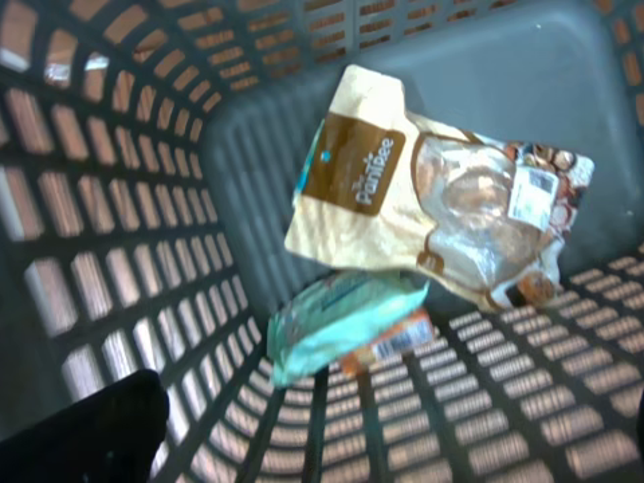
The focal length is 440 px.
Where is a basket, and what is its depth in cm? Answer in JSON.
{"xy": [138, 106], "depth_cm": 25.5}
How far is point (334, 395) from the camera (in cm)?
30.7
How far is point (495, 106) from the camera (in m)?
0.373
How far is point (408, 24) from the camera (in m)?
0.331
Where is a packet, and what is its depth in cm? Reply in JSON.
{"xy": [427, 199], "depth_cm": 34.2}
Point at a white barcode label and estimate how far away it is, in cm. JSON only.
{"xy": [534, 185], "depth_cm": 35.4}
